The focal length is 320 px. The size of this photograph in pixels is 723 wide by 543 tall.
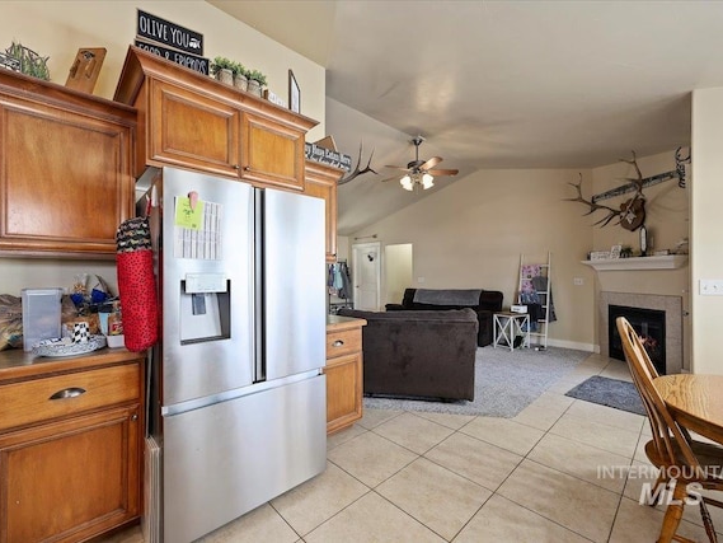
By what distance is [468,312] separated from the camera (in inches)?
123

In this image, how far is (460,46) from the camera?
2.41m

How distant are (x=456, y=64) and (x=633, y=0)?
42.0 inches

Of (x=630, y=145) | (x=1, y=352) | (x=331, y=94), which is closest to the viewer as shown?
(x=1, y=352)

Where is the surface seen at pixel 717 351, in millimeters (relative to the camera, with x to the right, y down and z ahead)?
(2947, 665, 2824)

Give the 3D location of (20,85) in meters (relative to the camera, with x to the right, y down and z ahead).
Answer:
(-1.46, -0.79, 1.31)

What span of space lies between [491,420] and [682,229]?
11.8 ft

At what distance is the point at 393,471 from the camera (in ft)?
6.69

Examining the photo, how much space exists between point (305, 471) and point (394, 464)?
62 centimetres

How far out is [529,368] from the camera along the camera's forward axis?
14.4 ft

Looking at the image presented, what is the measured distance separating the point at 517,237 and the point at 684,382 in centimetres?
474

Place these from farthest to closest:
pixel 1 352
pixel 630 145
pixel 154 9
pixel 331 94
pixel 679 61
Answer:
pixel 630 145 → pixel 331 94 → pixel 679 61 → pixel 154 9 → pixel 1 352

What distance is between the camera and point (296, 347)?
1.77 meters

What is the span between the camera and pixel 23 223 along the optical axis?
1.35 metres

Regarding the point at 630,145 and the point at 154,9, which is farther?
the point at 630,145

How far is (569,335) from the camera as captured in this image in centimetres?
553

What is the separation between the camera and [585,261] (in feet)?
16.7

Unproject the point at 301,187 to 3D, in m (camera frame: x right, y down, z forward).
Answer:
(-0.37, -0.51, 1.96)

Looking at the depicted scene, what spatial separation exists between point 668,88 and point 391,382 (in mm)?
3480

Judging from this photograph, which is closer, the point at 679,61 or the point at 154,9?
the point at 154,9

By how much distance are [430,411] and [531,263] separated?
405 cm

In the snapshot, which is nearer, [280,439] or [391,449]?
[280,439]

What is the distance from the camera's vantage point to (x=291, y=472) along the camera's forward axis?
175 cm
